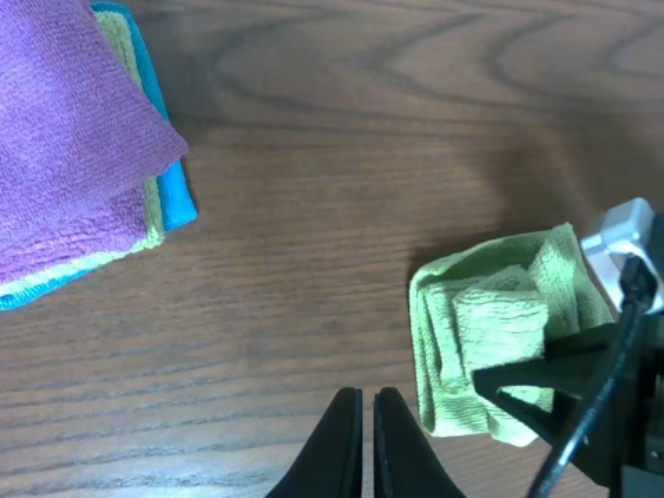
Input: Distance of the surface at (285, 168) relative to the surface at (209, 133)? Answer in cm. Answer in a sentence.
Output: As the crow flies, the surface at (209, 133) to the surface at (285, 168) is 5.0 cm.
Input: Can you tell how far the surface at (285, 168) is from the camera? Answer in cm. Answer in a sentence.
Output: Measured from the camera, the surface at (285, 168) is 28.6 cm away.
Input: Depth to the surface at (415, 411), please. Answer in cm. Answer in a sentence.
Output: Measured from the camera, the surface at (415, 411) is 27.8 cm away.
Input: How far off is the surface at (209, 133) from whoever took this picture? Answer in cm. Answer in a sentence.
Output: In this image, the depth of the surface at (209, 133) is roughly 28.0 cm.
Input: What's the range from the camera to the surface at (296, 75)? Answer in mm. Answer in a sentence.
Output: The depth of the surface at (296, 75) is 297 mm.
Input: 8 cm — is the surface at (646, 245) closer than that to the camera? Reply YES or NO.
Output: NO
